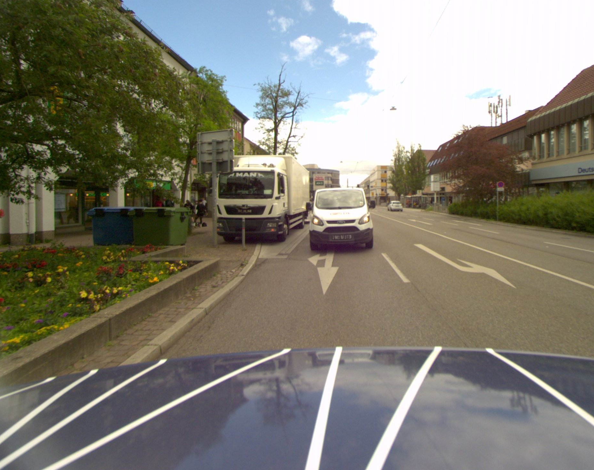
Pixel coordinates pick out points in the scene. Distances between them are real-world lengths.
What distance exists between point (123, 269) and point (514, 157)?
25.5 meters

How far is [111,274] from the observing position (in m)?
6.09

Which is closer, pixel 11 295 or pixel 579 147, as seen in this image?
pixel 11 295

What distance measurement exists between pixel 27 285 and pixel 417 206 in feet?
194

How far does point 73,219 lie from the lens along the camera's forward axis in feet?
62.0

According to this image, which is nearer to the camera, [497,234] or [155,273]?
[155,273]

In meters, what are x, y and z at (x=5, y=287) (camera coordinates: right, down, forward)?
(-4.55, 0.77, 5.55)

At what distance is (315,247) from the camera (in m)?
8.69

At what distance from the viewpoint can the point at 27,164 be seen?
23.2ft

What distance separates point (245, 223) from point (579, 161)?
2231cm

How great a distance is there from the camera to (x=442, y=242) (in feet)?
33.2

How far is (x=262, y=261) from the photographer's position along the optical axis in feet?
28.1

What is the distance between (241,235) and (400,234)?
289 inches

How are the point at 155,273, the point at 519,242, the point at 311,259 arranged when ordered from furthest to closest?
1. the point at 519,242
2. the point at 311,259
3. the point at 155,273

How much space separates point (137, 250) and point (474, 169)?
2304 centimetres

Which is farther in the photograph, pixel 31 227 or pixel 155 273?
pixel 31 227

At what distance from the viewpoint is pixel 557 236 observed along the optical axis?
38.1 ft

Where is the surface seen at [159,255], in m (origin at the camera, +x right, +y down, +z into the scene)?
(-3.41, 0.46, 8.20)

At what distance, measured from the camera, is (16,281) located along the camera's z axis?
19.0ft

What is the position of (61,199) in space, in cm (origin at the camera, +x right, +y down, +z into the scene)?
(-1057, -176, 1507)

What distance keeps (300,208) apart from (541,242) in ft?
33.9

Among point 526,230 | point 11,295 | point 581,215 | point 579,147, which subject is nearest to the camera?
point 11,295

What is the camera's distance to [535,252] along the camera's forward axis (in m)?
7.84
